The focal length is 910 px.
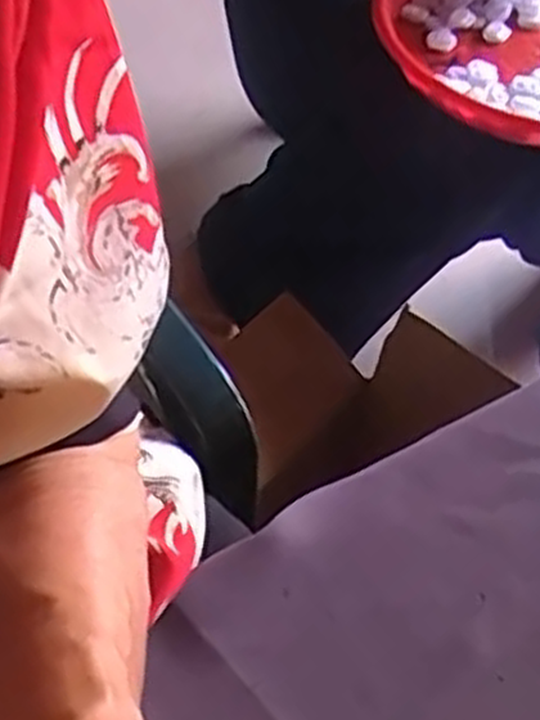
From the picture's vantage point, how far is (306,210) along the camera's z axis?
0.946 metres

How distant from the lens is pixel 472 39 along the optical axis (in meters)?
0.716

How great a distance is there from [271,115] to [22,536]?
0.753 meters

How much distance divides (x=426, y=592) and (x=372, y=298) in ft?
1.719

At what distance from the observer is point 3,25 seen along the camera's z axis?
0.660 ft

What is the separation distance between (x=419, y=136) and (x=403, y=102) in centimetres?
3.3

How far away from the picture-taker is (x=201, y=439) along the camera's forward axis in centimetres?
47.7

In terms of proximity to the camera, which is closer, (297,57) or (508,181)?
(508,181)

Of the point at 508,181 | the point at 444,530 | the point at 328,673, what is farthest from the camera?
the point at 508,181

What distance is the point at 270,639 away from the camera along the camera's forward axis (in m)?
0.389

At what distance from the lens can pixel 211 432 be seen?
19.01 inches

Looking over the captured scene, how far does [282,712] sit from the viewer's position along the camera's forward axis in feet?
1.221

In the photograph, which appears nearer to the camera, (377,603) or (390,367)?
(377,603)

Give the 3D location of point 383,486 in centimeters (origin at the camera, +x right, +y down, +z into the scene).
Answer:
(5.5, 6.1, 43.1)

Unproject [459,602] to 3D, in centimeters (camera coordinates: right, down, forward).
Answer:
(8.7, 11.1, 40.3)

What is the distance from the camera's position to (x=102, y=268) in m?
0.275

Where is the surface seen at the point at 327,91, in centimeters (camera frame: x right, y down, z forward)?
(5.4, -24.8, 87.2)

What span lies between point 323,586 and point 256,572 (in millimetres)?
31

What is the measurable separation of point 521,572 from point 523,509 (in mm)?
34

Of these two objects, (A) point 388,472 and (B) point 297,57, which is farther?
(B) point 297,57

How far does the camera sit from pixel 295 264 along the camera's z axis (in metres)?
0.977

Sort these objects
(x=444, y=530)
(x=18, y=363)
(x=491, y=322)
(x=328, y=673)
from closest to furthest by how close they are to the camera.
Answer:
1. (x=18, y=363)
2. (x=328, y=673)
3. (x=444, y=530)
4. (x=491, y=322)

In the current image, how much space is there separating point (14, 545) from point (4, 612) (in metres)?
0.023
